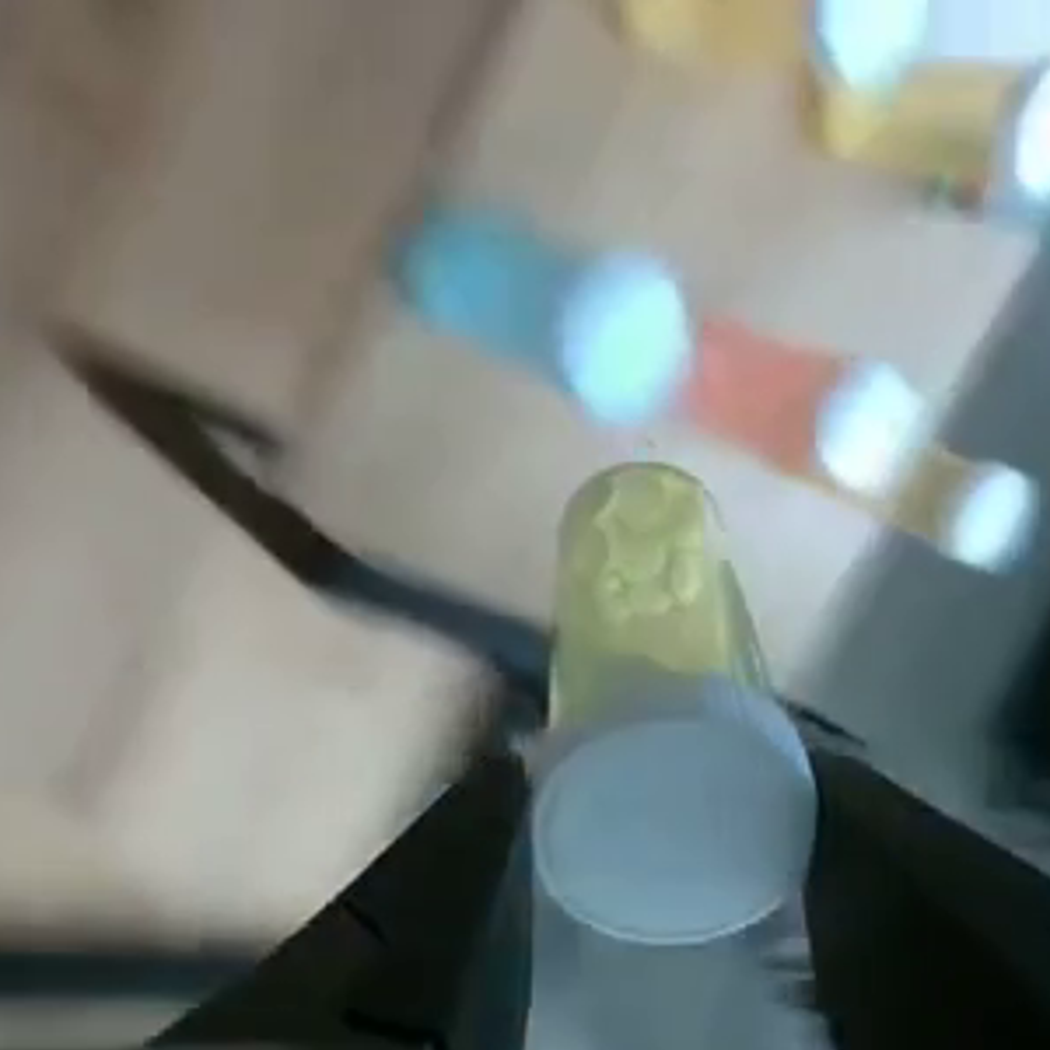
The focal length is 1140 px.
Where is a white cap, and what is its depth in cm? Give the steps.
Position in the image: (628, 320)
Edges: (624, 253), (624, 425)
Size in pixels = 425 − 253 = 172 px
True size ≈ 3.0 cm
Distance from the camera = focal length × true size ÷ size in pixels = 1140 × 3.0 ÷ 172 = 19.9 cm
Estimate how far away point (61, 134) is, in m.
0.312
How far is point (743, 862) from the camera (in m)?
0.104
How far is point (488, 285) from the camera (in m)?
0.228
